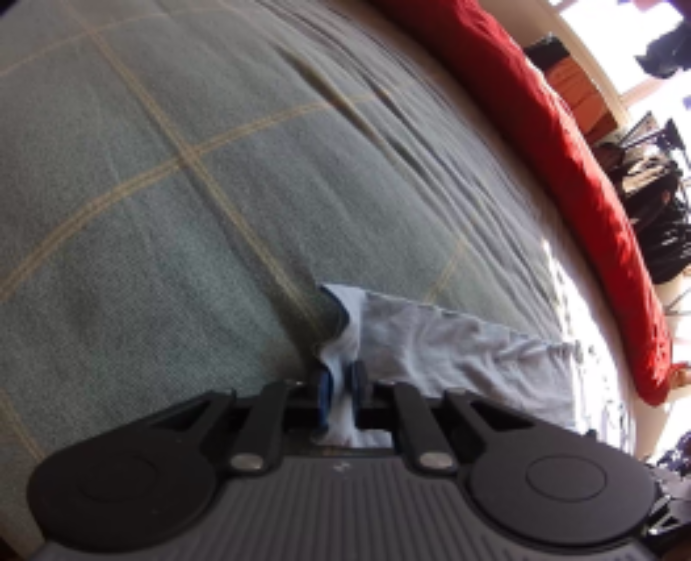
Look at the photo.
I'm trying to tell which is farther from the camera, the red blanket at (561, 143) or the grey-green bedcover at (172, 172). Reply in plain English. Farther: the red blanket
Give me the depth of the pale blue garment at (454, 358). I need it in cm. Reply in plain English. Maybe 20.8cm.
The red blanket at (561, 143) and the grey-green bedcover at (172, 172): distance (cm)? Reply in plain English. ~66.7cm
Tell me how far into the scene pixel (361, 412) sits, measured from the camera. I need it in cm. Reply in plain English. Depth: 9.7cm.
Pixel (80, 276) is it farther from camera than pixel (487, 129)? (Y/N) N.
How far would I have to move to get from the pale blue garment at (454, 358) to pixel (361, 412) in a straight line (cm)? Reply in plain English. The distance is about 13.1cm.
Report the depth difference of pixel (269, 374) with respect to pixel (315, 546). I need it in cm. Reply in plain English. Roughly 10.1cm farther from the camera.
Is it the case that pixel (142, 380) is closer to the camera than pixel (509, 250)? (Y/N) Y.
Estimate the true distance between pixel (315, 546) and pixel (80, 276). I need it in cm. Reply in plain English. roughly 13.0cm
